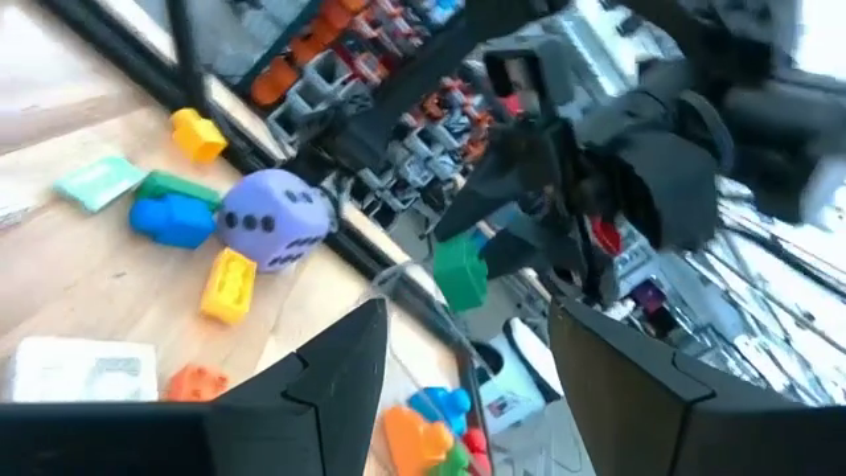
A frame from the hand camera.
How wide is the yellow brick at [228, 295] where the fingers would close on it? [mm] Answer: 36 millimetres
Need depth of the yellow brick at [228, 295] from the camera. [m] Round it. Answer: 0.36 metres
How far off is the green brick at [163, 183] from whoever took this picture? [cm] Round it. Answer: 36 centimetres
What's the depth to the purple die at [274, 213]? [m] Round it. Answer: 0.40 metres
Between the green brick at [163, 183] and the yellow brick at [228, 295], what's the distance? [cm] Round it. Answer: 11 centimetres
